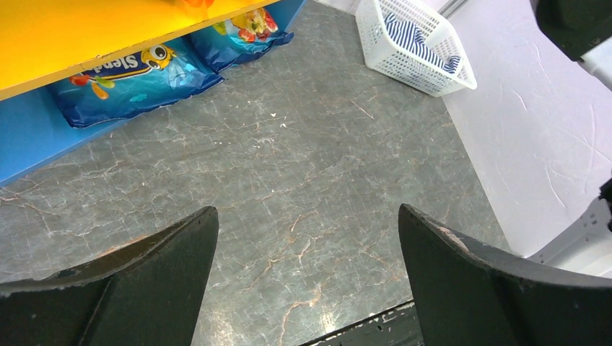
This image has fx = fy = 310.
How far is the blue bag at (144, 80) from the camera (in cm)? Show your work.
Physical size ≈ 18.7 cm
Edges: (60, 111), (199, 61)
Size in the image = √((199 − 60)² + (111 − 61)²) = 148 px
Depth = focal length × physical size / size in the image = 310 × 18.7 / 148 = 39.2 cm
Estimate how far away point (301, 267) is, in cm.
44.3
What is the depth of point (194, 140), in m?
0.434
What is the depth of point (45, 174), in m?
0.325
